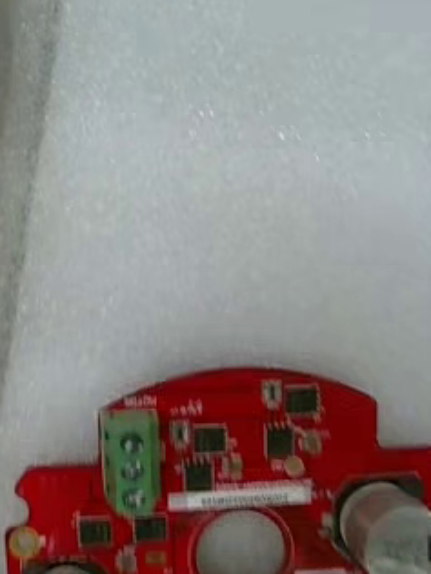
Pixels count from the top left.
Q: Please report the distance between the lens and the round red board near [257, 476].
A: Roughly 0.136 m from the viewpoint.
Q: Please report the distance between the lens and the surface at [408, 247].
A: Roughly 0.139 m from the viewpoint.
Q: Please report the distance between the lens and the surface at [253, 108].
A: Roughly 0.130 m from the viewpoint.
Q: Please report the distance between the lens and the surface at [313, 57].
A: Roughly 0.130 m from the viewpoint.
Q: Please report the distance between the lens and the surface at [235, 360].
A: Roughly 0.137 m from the viewpoint.
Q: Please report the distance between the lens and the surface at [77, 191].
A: Roughly 0.127 m from the viewpoint.
